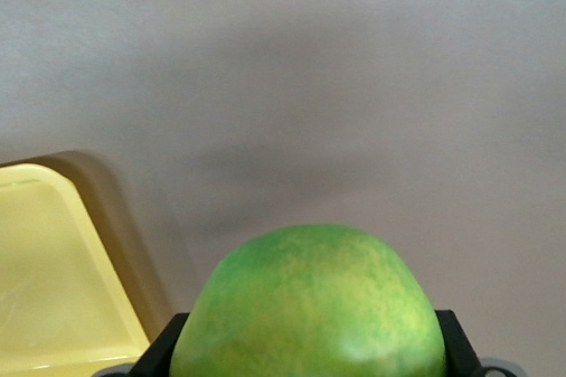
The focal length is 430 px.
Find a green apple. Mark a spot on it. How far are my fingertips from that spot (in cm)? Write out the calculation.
Where the fingertips would meet: pixel (315, 322), depth ≈ 16.4 cm
Green apple: pixel (312, 333), depth ≈ 10.5 cm
Forward = object depth - fingertip depth = 10.5 - 16.4 = -5.9 cm
Right of the fingertips ≈ 0.3 cm
Down from the fingertips ≈ -1.9 cm
Total distance = √(forward² + right² + down²) = √((-5.9)² + 0.3² + (-1.9)²) = 6.2 cm
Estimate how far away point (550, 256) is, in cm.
39.7
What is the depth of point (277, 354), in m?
0.103
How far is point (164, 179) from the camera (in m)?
0.387
